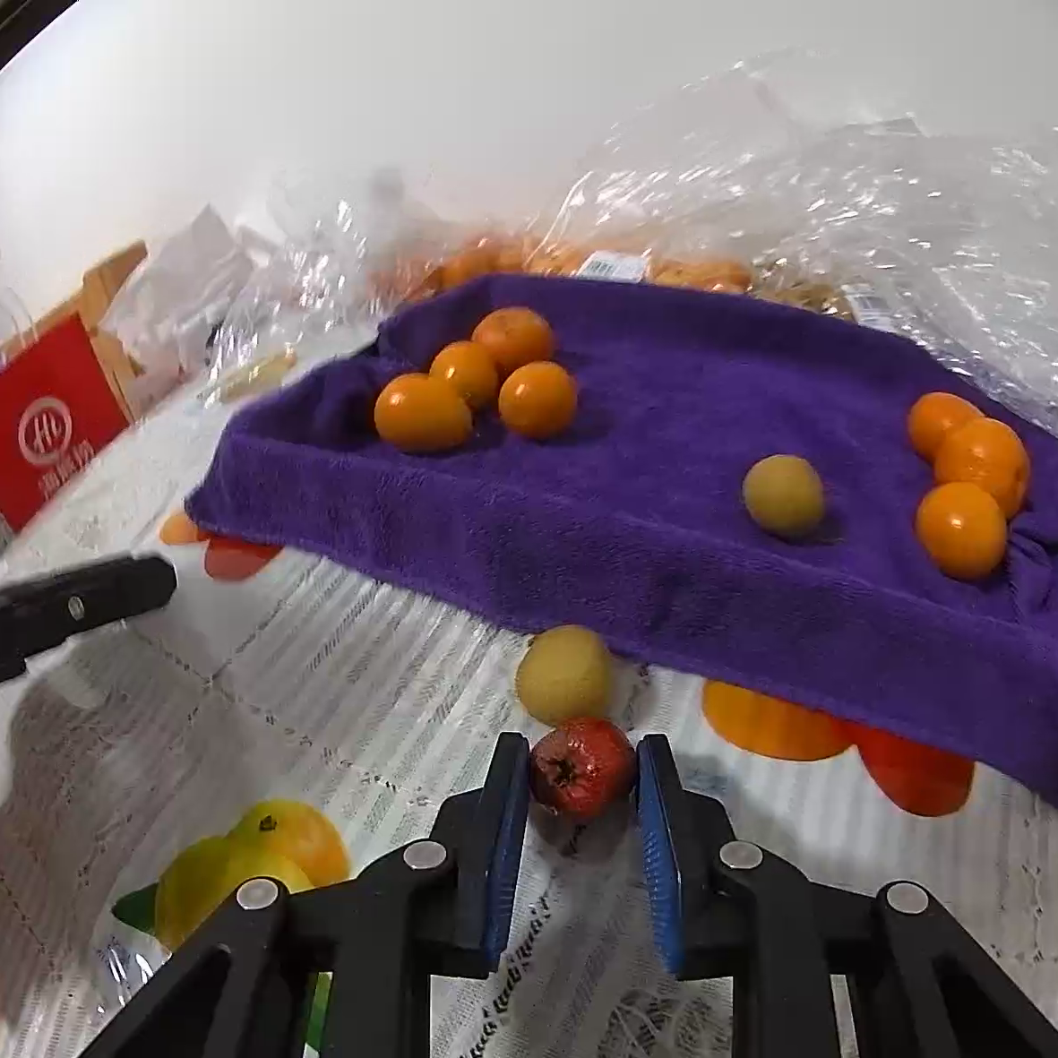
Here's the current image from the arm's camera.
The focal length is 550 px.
Question: Check whether the small red fruit at (581, 771) measures more than 0.0097 m from side to side. Return JSON.
Answer: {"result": true}

Question: depth check: the small red fruit at (581, 771) vs the yellow-green fruit at (783, 495), which is farther
Return JSON.
Answer: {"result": "yellow-green fruit"}

Question: How far away from the viewer does the purple towel sit in meters? Return JSON.
Answer: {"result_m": 0.189}

